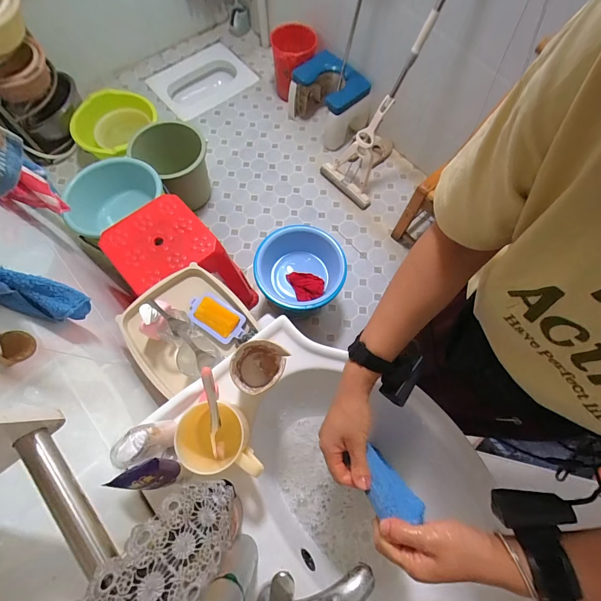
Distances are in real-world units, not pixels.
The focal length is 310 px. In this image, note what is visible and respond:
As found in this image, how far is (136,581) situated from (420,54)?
58.49 inches

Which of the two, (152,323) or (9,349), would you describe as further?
(152,323)

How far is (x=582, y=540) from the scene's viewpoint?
313 mm

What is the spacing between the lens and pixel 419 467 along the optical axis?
1.638ft

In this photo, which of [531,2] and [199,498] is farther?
[531,2]

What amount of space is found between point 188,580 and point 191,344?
497 mm

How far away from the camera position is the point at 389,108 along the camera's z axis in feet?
4.134

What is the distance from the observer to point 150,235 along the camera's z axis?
0.956 metres

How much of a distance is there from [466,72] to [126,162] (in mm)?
1326

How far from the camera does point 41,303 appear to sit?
1.655 feet

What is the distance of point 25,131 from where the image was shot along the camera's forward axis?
1.351m

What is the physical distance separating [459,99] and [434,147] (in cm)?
23.1

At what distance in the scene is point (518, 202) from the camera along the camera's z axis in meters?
0.255

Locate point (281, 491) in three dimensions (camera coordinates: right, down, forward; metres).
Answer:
(-0.032, 0.322, 0.529)

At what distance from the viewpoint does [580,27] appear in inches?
7.16

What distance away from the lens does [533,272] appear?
27.6cm

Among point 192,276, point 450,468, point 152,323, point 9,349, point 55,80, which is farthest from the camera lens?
point 55,80

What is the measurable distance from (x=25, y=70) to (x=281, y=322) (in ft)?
5.295

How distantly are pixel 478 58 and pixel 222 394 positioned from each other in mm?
1479

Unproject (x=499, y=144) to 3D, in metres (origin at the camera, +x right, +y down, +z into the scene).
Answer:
(0.156, -0.122, 0.246)

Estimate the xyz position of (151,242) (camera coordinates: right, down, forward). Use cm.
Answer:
(-44.8, -17.5, 94.7)

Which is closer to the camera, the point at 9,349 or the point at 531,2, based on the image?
the point at 9,349

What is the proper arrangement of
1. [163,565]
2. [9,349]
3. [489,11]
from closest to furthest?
[163,565]
[9,349]
[489,11]
